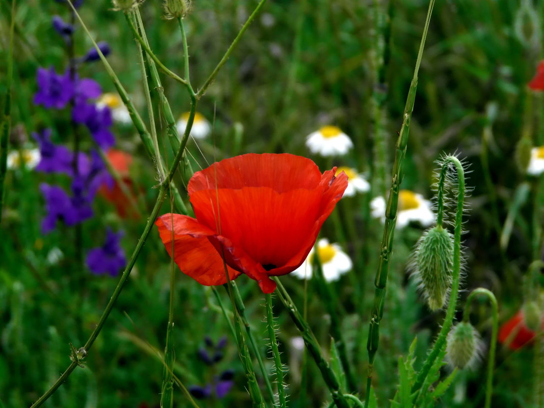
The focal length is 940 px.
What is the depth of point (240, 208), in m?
0.26
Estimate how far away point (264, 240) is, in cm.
26.3
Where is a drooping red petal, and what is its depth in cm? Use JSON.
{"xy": [193, 249], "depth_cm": 27.5}
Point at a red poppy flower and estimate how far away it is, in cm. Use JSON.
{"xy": [251, 217], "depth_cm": 26.1}
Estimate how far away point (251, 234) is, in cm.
26.3
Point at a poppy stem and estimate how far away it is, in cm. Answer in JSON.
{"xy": [456, 265], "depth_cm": 27.8}
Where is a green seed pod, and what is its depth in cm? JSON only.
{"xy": [434, 265], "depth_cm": 29.4}
